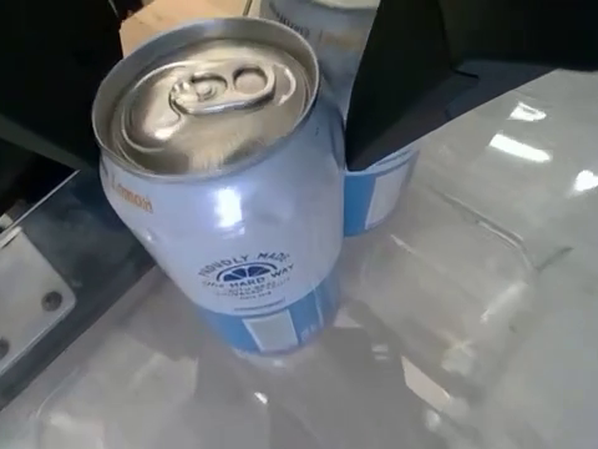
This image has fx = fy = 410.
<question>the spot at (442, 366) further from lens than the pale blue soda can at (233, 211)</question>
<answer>Yes.</answer>
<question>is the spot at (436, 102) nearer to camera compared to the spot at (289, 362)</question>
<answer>Yes.</answer>
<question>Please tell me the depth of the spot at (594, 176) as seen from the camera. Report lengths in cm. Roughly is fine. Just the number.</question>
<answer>24</answer>
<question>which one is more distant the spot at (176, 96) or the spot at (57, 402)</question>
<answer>spot at (57, 402)</answer>
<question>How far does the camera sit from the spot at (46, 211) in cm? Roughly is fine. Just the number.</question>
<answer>14</answer>
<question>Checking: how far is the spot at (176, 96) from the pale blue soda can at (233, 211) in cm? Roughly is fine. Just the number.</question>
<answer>3</answer>
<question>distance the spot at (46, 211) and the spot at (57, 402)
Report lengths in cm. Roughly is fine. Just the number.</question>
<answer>10</answer>
